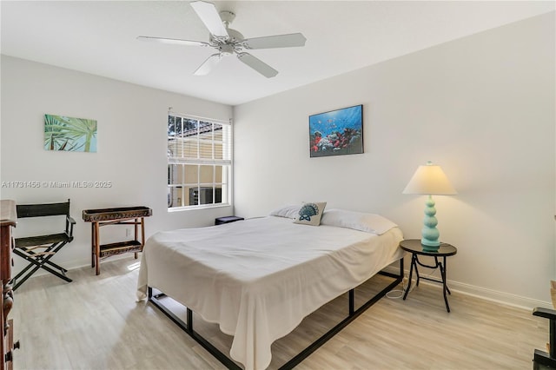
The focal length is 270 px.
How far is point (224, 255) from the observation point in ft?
6.66

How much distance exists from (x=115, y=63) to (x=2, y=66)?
1.17 meters

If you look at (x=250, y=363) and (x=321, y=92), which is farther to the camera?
(x=321, y=92)

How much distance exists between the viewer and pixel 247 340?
1.48 metres

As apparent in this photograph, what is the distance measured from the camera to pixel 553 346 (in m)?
1.03

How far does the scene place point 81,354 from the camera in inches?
72.6

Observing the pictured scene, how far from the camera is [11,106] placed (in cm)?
311

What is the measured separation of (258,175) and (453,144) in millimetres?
3037

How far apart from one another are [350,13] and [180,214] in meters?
3.82

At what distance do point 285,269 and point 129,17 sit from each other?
8.09 ft

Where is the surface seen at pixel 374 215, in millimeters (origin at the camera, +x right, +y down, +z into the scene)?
(1106, 352, 3080)

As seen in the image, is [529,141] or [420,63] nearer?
[529,141]

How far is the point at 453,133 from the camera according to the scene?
2801 millimetres

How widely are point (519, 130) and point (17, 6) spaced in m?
4.41

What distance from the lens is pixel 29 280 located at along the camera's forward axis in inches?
123

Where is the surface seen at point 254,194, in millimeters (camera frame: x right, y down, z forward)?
(-442, 169, 4988)

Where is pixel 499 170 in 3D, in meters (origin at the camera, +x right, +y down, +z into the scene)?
(2.10, -0.14, 2.56)

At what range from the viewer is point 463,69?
273cm

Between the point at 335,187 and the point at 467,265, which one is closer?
the point at 467,265

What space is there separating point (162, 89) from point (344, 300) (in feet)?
13.1

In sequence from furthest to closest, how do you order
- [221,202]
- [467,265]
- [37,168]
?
[221,202]
[37,168]
[467,265]

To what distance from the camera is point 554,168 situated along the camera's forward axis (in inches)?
90.8

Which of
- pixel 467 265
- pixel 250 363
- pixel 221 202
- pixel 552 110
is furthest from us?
pixel 221 202
